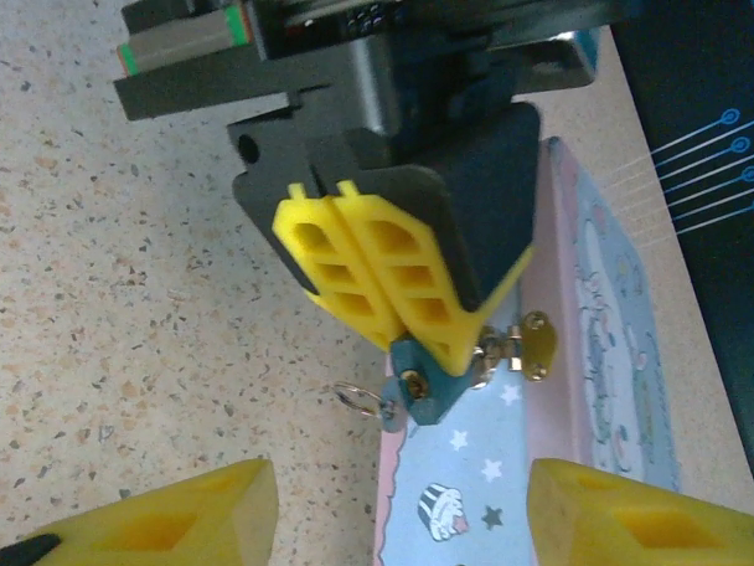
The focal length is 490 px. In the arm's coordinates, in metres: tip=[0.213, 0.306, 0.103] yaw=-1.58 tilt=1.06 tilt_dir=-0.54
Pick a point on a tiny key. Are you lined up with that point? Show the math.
Tiny key: at (391, 408)
Where the gripper would land, going straight down: (210, 492)
Gap right in the image ≈ 0.020 m
Gap up in the image ≈ 0.020 m
Image right, in the arm's axes = (cos(yaw), sin(yaw)) = (cos(-1.58), sin(-1.58)) = (-0.009, -1.000)
Image up, in the arm's axes = (-sin(yaw), cos(yaw)) = (1.000, -0.009)
Move = gap right * image right + gap up * image up = 0.020 * (-0.009, -1.000) + 0.020 * (1.000, -0.009) = (0.020, -0.020) m
New position = tip + move = (0.213, 0.306) + (0.020, -0.020) = (0.233, 0.286) m
Distance to move = sqrt(0.020^2 + (-0.020)^2) = 0.028 m
Lined up (within 0.02 m)? 0.028 >= 0.02, so no
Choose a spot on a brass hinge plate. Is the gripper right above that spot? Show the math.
Brass hinge plate: at (532, 344)
Where the gripper would land, going straight down: (210, 492)
Gap right in the image ≈ 0.068 m
Gap up in the image ≈ 0.045 m
Image right, in the arm's axes = (cos(yaw), sin(yaw)) = (cos(-1.58), sin(-1.58)) = (-0.009, -1.000)
Image up, in the arm's axes = (-sin(yaw), cos(yaw)) = (1.000, -0.009)
Move = gap right * image right + gap up * image up = 0.068 * (-0.009, -1.000) + 0.045 * (1.000, -0.009) = (0.044, -0.068) m
New position = tip + move = (0.213, 0.306) + (0.044, -0.068) = (0.257, 0.238) m
Distance to move = sqrt(0.044^2 + (-0.068)^2) = 0.081 m
Lined up (within 0.02 m)? 0.081 >= 0.02, so no
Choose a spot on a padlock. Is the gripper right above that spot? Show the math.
Padlock: at (432, 387)
Where the gripper would land, going straight down: (210, 492)
Gap right in the image ≈ 0.025 m
Gap up in the image ≈ 0.025 m
Image right, in the arm's axes = (cos(yaw), sin(yaw)) = (cos(-1.58), sin(-1.58)) = (-0.009, -1.000)
Image up, in the arm's axes = (-sin(yaw), cos(yaw)) = (1.000, -0.009)
Move = gap right * image right + gap up * image up = 0.025 * (-0.009, -1.000) + 0.025 * (1.000, -0.009) = (0.025, -0.025) m
New position = tip + move = (0.213, 0.306) + (0.025, -0.025) = (0.238, 0.281) m
Distance to move = sqrt(0.025^2 + (-0.025)^2) = 0.035 m
Lined up (within 0.02 m)? 0.035 >= 0.02, so no
